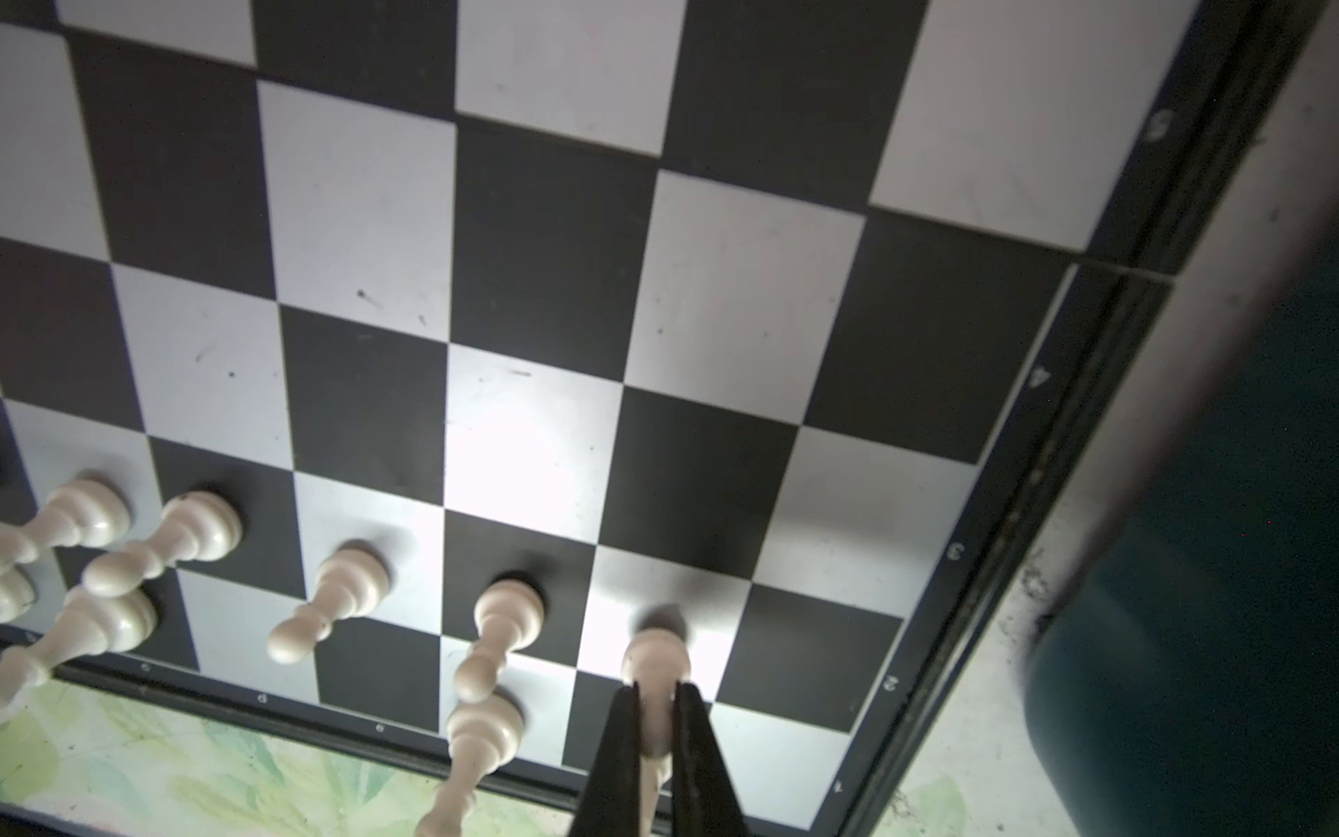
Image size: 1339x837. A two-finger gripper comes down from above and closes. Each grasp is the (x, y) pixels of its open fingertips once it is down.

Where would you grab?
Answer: [[285, 534], [408, 633]]

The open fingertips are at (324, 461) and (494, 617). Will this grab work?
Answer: No

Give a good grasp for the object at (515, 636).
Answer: [[460, 539], [561, 691]]

